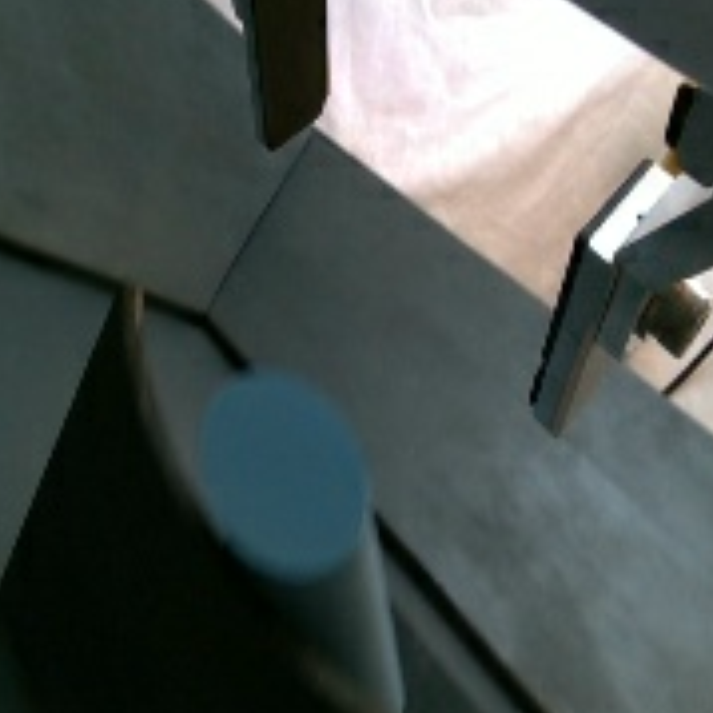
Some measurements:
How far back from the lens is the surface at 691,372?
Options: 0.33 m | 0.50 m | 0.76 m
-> 0.50 m
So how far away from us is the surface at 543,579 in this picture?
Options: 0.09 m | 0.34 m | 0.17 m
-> 0.34 m
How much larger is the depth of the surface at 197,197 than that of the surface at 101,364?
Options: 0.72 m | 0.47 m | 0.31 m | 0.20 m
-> 0.31 m
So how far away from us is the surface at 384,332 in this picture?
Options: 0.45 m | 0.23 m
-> 0.45 m
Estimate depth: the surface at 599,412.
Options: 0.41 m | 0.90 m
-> 0.41 m
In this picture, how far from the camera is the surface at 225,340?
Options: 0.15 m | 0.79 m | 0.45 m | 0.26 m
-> 0.45 m
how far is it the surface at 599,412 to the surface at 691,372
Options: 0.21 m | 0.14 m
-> 0.14 m
